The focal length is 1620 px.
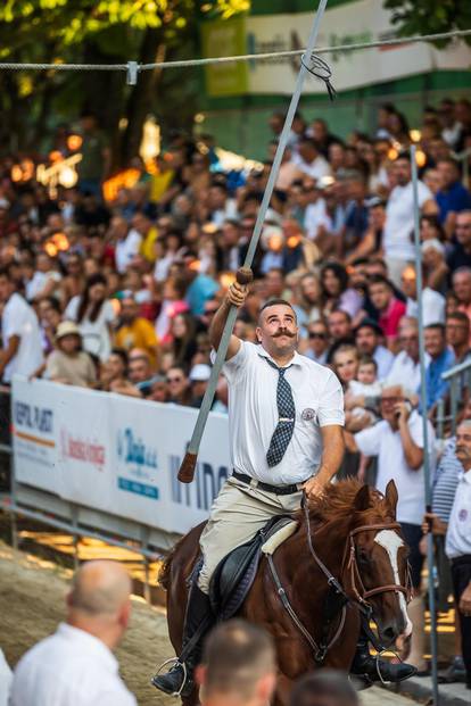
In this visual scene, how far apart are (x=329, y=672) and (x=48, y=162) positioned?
27127mm

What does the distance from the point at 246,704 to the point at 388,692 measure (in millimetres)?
7033

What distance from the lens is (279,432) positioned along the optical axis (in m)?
9.12

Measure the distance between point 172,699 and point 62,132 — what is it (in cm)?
2064

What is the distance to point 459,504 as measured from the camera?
11.0 m

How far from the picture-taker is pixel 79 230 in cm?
2541

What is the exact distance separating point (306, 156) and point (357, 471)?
9.29 metres

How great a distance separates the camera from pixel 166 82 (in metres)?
34.4

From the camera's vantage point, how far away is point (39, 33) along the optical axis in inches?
1070

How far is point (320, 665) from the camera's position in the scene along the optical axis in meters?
8.68

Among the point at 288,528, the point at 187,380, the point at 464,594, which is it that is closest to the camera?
the point at 288,528

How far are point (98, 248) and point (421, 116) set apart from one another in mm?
5141

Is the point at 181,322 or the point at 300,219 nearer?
the point at 181,322

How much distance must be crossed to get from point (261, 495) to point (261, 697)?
4351 mm

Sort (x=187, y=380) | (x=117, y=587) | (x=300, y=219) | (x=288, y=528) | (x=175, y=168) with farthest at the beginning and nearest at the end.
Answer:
1. (x=175, y=168)
2. (x=300, y=219)
3. (x=187, y=380)
4. (x=288, y=528)
5. (x=117, y=587)

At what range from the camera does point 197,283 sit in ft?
62.0

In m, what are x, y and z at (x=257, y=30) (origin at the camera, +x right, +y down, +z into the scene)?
(0.34, -4.94, 24.70)

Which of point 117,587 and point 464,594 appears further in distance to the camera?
point 464,594

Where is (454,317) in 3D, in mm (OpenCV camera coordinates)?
(1760, -283, 13000)

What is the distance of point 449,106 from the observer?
19.6 meters

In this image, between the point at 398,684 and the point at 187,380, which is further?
the point at 187,380

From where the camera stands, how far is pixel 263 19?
80.3ft

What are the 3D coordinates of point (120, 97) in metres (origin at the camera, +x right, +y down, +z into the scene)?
(-2.16, -4.79, 30.23)
